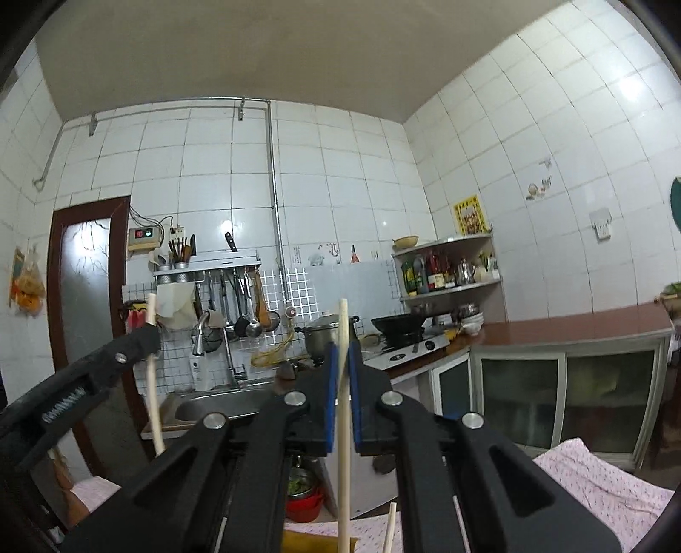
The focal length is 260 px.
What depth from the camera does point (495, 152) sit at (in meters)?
1.488

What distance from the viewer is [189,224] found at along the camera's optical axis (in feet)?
4.242

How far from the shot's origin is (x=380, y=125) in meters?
2.128

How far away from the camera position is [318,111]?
1.837 meters

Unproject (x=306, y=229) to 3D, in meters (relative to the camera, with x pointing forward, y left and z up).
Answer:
(1.614, 0.221, 0.311)

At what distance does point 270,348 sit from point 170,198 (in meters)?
1.058

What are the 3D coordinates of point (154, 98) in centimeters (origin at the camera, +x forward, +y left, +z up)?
(118.3, 135.8, 132.0)

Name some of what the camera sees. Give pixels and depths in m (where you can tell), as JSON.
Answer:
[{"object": "wok", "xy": [398, 326], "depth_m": 1.348}, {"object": "pink patterned cloth", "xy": [596, 477]}]

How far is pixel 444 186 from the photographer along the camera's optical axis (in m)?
1.972

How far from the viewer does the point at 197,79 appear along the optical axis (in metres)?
1.208

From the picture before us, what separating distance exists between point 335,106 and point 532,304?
7.150 ft

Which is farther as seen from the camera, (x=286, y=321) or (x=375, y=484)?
(x=286, y=321)

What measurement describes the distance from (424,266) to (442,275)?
14.4cm

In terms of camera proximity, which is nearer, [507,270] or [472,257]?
[507,270]

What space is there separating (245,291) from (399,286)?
3.524ft

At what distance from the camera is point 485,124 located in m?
1.491

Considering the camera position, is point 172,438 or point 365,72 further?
point 365,72

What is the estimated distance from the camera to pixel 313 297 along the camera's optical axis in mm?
1550
